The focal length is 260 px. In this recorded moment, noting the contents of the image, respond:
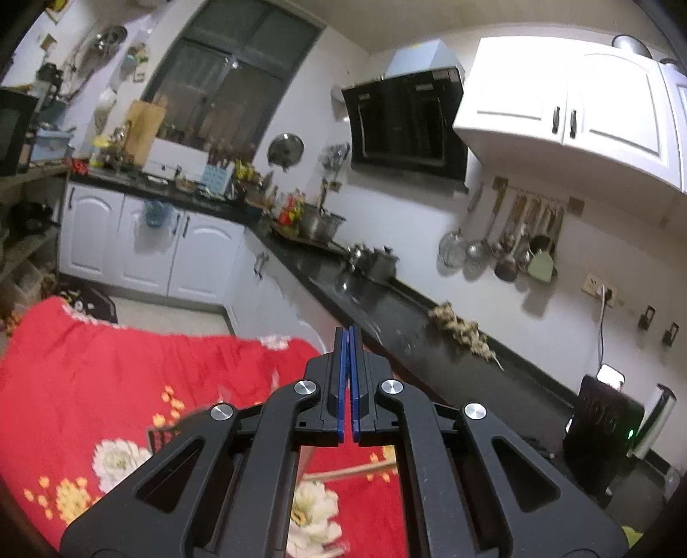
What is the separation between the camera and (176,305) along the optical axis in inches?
60.03

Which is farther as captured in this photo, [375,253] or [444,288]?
[375,253]

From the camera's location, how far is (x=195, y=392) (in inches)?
16.22

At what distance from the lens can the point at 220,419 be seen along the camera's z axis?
0.199ft

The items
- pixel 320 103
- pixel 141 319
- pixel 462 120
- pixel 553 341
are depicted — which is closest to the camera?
pixel 553 341

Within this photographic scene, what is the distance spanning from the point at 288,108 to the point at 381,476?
2.391m

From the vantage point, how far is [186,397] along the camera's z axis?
386mm

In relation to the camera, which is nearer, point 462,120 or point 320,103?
point 462,120

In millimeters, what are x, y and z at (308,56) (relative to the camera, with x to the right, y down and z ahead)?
(-310, -1943, 1758)

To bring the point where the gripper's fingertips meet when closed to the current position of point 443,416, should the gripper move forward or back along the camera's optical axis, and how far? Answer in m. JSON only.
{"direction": "back", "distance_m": 0.061}

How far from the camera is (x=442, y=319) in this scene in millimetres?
914

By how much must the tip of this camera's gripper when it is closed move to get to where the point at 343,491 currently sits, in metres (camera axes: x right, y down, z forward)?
(0.001, 0.333, 0.203)

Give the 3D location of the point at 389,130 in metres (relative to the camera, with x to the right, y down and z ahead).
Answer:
(0.258, -0.793, 1.305)

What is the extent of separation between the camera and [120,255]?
46.42 inches

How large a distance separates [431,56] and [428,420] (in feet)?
5.036

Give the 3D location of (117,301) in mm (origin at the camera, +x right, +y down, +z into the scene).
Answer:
(-1446, 183, 1228)

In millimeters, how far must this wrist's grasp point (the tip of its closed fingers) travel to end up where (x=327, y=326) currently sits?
692

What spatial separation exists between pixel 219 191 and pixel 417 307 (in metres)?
1.680

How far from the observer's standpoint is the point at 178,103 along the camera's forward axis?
1491 millimetres

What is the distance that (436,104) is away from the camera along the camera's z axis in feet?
3.153

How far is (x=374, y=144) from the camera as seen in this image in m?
1.456

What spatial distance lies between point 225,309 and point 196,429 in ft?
6.097

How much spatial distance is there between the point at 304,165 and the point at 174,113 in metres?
1.241

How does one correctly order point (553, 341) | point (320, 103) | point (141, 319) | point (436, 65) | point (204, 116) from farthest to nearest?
point (320, 103) > point (204, 116) > point (141, 319) > point (436, 65) > point (553, 341)

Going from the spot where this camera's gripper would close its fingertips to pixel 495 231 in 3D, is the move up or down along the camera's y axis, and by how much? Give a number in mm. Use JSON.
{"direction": "up", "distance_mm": 209}

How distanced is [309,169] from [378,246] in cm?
114.7

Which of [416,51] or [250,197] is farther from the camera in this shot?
[250,197]
